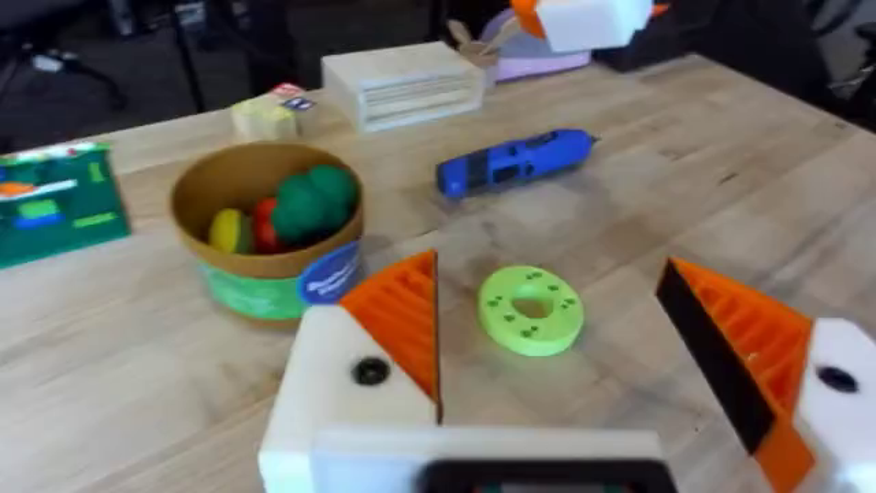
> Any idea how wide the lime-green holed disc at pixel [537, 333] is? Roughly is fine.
0.09 m
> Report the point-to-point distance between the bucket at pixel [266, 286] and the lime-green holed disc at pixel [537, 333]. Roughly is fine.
0.21 m
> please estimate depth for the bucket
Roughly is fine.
0.34 m
